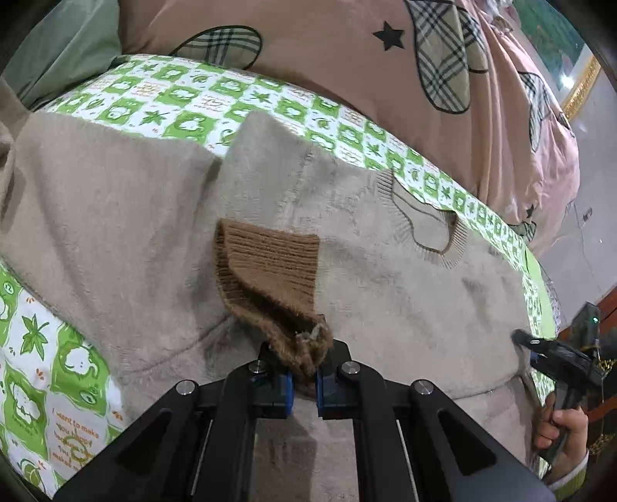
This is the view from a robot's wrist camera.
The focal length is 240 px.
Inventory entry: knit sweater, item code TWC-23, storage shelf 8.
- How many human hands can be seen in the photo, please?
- There is one human hand in view.
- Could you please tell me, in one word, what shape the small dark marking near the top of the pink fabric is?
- Star
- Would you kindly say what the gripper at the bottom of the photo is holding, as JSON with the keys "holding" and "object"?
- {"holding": true, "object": "brown ribbed cuff of the beige sweater"}
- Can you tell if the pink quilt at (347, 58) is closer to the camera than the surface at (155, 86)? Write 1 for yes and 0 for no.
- 0
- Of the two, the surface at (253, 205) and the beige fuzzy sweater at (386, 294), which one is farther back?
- the beige fuzzy sweater at (386, 294)
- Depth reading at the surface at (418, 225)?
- 25.1 cm
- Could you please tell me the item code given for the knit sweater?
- TWC-23
